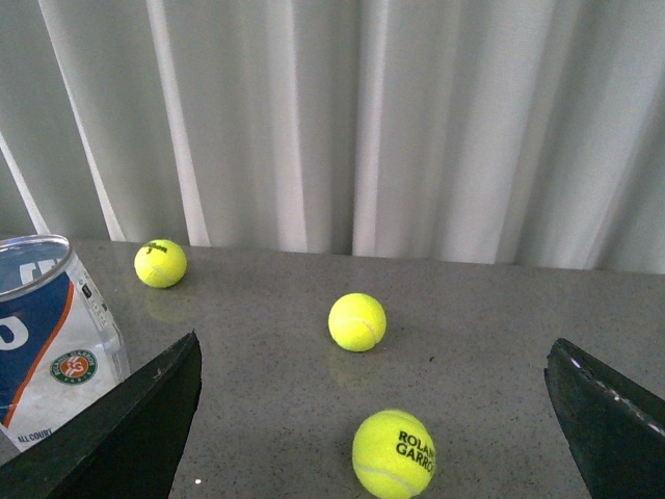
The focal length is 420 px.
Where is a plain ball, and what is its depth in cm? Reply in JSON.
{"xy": [356, 321], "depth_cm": 46.6}
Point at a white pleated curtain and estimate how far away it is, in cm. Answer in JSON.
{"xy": [416, 125], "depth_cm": 58.7}
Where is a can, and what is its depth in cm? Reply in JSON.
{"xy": [46, 343], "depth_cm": 23.6}
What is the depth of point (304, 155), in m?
0.61
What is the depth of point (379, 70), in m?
0.53
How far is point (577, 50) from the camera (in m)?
0.54
